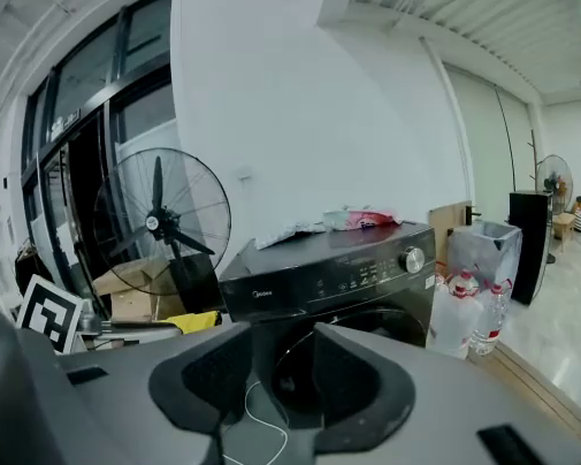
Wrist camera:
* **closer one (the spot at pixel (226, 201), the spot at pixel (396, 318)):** spot at pixel (396, 318)
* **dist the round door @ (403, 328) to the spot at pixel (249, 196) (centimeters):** 103
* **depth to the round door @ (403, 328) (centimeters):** 41
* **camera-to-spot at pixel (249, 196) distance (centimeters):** 109
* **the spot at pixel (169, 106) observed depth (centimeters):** 122
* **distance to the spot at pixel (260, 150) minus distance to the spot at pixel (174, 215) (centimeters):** 22
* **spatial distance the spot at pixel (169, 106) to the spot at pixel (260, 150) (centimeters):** 114
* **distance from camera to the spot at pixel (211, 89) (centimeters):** 94
